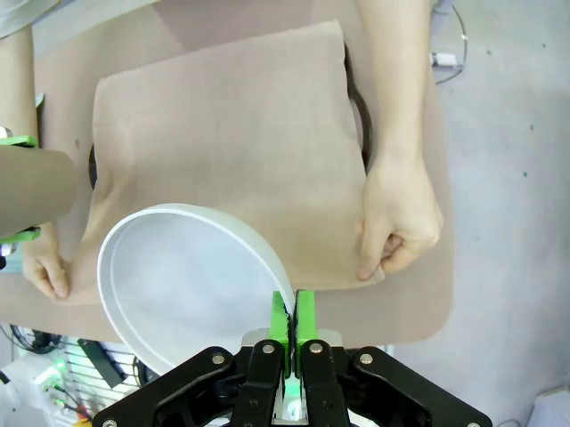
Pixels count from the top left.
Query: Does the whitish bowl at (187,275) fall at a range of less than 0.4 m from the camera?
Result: Yep.
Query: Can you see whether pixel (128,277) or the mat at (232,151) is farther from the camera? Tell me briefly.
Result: Farther: the mat at (232,151)
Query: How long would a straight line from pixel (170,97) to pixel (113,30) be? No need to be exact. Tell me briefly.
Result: Best guess: 0.24 m.
